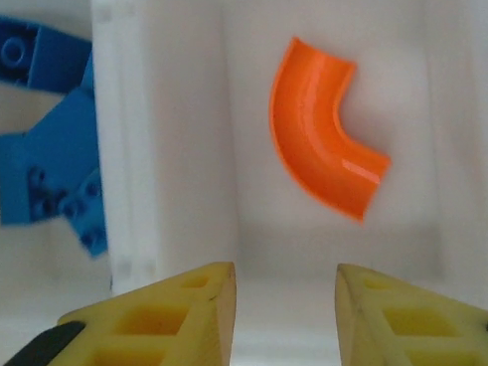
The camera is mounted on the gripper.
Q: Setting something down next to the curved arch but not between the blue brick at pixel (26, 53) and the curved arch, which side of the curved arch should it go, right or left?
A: Right
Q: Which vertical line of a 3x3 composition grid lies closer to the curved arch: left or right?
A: Right
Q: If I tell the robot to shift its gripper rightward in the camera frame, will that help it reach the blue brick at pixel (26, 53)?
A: No
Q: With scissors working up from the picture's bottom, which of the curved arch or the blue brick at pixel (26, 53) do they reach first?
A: The curved arch
